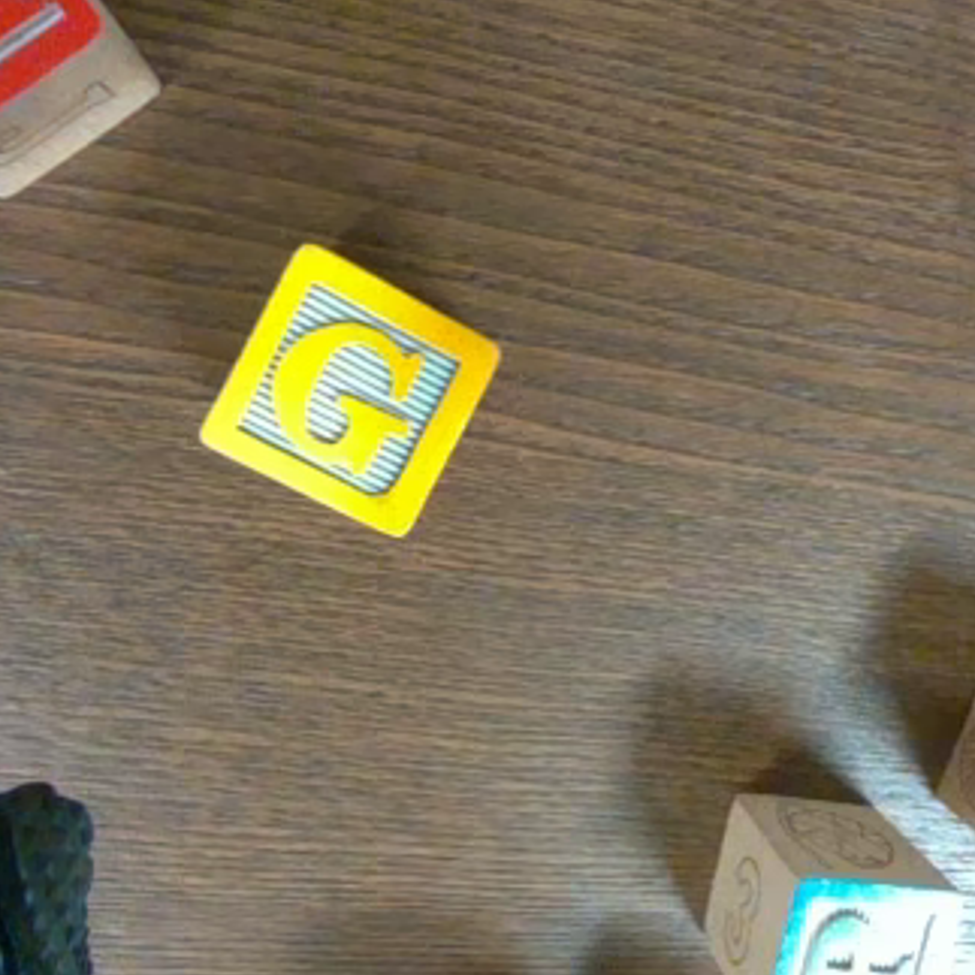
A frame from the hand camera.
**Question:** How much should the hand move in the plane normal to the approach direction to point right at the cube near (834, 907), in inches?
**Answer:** 1.7 in to the right, then 2.2 in down

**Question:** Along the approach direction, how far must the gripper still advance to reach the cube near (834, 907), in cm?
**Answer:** approx. 4.1 cm

